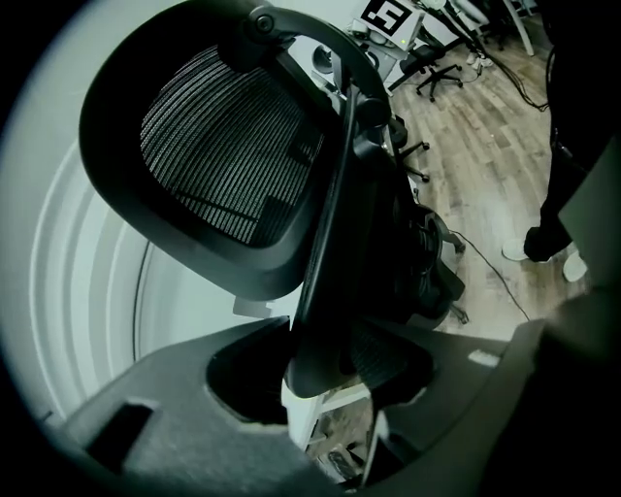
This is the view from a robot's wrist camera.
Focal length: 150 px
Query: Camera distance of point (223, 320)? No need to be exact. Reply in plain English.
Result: The estimated depth of point (223, 320) from the camera is 98 cm.
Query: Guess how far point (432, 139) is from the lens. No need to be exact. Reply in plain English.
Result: The z-distance from the camera to point (432, 139) is 95 cm.
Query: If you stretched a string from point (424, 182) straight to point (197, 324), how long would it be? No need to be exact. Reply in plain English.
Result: The vector from point (424, 182) to point (197, 324) has a length of 214 cm.
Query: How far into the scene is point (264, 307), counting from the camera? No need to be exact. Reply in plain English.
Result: Point (264, 307) sits 86 cm from the camera.
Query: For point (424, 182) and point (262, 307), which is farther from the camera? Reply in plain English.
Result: Ranking point (424, 182) and point (262, 307) by depth, the farther comes out as point (424, 182).
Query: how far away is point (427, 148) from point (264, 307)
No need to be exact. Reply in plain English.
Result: A straight line from point (264, 307) to point (427, 148) would be 186 cm long.
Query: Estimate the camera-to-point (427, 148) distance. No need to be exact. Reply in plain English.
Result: Point (427, 148) appears at a camera distance of 98 cm.
